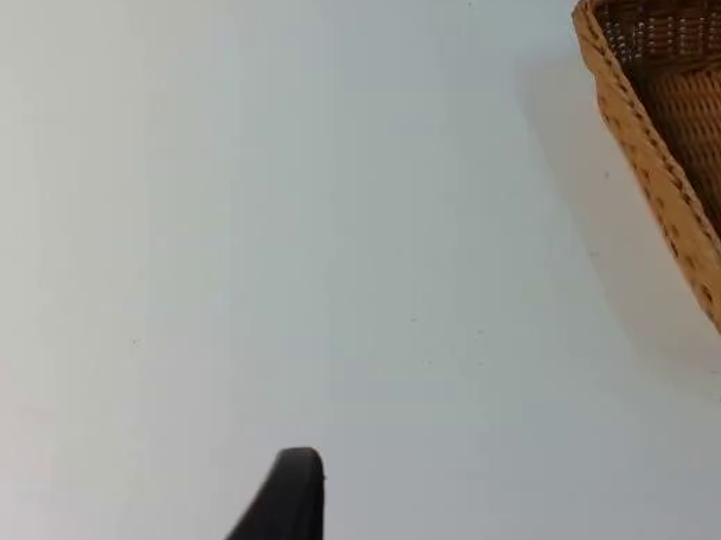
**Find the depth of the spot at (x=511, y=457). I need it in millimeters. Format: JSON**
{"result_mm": 436}

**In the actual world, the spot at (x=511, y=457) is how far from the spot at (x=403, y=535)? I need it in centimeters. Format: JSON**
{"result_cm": 6.9}

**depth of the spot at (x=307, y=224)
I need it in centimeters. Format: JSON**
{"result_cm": 54.3}

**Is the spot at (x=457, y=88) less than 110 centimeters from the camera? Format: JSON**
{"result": true}

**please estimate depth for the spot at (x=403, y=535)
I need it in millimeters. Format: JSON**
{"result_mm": 410}

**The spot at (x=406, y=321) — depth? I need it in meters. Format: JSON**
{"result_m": 0.491}

